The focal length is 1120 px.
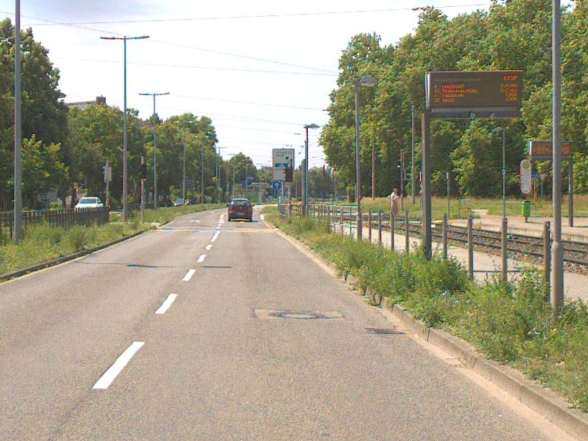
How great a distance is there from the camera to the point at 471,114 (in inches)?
779

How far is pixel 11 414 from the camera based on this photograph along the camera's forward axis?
26.5 feet

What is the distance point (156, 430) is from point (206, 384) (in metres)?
2.20

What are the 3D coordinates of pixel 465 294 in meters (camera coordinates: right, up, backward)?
(2.18, -0.90, -14.35)

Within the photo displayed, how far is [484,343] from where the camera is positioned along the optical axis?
10.9m

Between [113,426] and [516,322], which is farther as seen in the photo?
[516,322]

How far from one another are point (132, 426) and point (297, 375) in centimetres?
266

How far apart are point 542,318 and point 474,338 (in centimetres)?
98

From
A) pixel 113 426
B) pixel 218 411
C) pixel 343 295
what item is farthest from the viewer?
pixel 343 295

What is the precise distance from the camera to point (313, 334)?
13.5m

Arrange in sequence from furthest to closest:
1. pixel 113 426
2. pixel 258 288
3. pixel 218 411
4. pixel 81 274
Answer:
pixel 81 274 > pixel 258 288 > pixel 218 411 > pixel 113 426

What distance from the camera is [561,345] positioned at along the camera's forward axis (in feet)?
33.0

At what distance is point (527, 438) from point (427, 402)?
1.49 m

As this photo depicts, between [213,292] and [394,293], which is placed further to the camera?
[213,292]

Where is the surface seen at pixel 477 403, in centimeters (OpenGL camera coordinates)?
(142, -135, -873)

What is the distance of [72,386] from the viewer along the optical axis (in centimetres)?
933

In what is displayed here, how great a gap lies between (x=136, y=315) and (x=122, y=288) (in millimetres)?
4754

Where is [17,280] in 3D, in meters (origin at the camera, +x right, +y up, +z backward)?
(-5.16, -1.07, -20.94)

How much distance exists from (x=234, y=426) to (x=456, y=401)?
1935mm

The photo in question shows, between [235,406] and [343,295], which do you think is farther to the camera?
[343,295]

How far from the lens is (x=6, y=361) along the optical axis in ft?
35.9

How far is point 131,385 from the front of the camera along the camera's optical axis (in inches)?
369

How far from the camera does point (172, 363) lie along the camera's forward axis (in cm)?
1077
